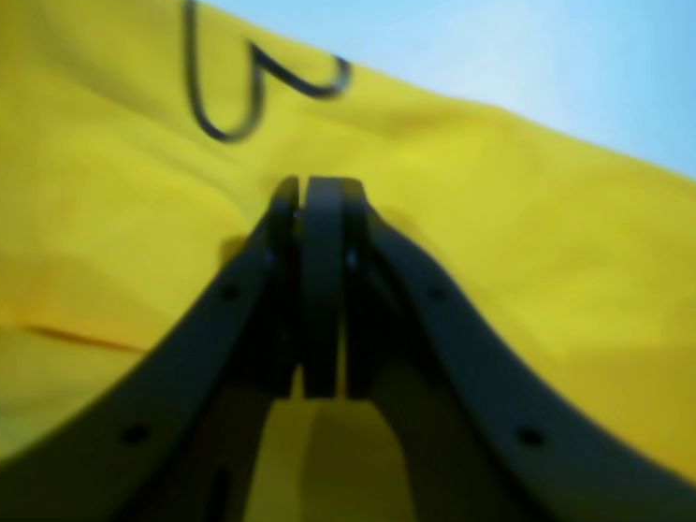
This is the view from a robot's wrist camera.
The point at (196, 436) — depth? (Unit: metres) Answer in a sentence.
It's roughly 0.060 meters from the lens.
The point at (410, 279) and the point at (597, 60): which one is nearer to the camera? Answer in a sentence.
That's the point at (410, 279).
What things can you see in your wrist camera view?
I can see a yellow piece of fabric with a dark curvy line on it, a pale blue surface, and my dark gripper.
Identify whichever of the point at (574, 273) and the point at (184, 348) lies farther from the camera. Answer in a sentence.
The point at (574, 273) is the farther one.
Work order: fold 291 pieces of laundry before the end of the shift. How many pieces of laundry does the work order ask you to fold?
The work order asks for 291 pieces of laundry.
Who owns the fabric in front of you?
I can't tell from the photo who owns it.
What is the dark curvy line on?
The dark curvy line is on the yellow fabric.
